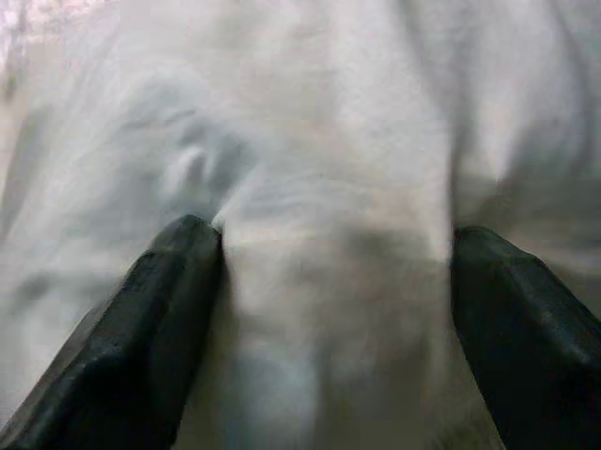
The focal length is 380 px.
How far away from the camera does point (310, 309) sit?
83 mm

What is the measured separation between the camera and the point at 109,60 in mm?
111

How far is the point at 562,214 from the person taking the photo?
105 mm

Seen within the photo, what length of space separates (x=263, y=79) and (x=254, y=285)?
0.05m

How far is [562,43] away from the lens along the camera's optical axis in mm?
98

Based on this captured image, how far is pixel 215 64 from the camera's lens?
10.0 centimetres

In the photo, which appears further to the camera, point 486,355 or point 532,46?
point 532,46

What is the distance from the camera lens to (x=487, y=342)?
7.6 centimetres

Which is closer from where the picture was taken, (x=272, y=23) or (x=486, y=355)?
(x=486, y=355)

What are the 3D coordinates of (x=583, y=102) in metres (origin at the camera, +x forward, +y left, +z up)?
(0.099, -0.073, 0.030)

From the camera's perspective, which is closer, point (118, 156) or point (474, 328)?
point (474, 328)

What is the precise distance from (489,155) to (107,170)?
99 mm

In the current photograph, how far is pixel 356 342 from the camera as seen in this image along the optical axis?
0.277 ft

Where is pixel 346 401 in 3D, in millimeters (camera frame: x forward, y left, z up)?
(84, -10, -40)

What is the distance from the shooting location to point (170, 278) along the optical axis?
70mm

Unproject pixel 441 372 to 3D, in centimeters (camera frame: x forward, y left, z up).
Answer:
(9.0, -3.3, -3.6)

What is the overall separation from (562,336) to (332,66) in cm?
7.9

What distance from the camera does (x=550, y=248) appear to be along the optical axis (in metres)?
0.11

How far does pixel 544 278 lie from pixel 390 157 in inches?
1.60

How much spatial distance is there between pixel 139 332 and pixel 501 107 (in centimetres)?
9.4
